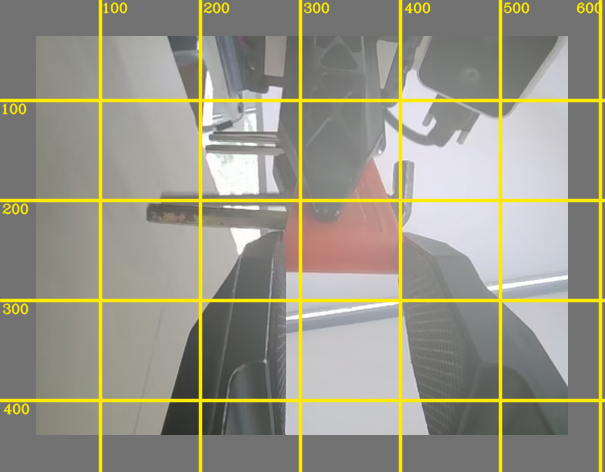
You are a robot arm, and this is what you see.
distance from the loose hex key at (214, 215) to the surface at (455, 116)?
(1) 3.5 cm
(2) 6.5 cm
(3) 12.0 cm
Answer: 3
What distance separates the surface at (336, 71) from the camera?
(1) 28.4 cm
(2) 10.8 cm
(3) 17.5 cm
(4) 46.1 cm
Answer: 2
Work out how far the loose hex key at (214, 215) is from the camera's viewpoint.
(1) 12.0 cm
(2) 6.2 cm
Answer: 1
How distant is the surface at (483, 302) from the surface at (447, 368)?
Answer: 1.3 cm.
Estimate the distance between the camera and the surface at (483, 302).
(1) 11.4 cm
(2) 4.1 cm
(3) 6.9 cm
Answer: 3
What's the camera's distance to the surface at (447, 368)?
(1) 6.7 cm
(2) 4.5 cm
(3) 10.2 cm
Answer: 1
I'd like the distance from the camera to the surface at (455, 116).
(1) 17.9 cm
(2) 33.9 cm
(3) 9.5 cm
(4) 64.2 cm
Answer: 1
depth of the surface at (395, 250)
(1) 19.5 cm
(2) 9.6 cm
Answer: 2
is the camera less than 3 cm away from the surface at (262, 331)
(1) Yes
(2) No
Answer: 2
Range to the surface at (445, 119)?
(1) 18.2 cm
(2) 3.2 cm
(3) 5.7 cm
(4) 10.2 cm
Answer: 1
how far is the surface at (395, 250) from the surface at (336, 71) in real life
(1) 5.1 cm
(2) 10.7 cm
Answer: 1
